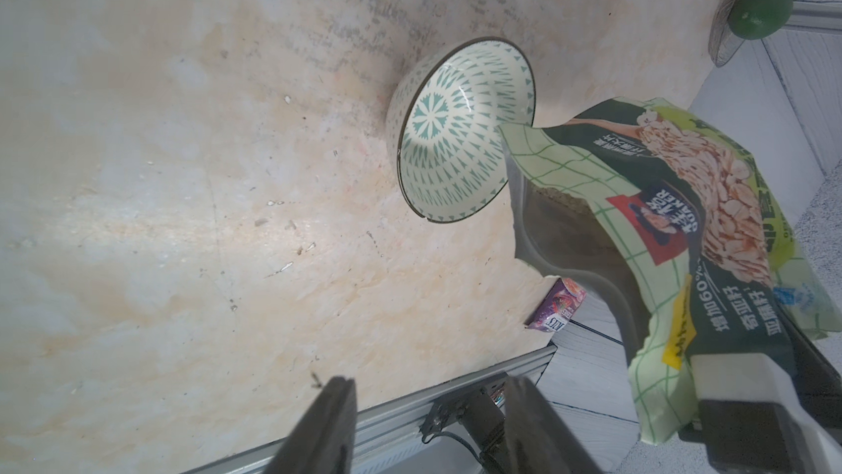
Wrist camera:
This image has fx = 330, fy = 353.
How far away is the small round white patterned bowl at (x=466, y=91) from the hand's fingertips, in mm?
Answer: 203mm.
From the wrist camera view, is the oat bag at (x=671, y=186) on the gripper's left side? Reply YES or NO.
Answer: NO.
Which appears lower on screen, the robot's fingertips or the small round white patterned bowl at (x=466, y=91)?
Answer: The robot's fingertips.
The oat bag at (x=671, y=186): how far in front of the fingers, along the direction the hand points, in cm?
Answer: 9.4cm.
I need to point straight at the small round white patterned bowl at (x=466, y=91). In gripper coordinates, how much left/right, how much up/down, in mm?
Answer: Right: 36mm, up: 40mm.
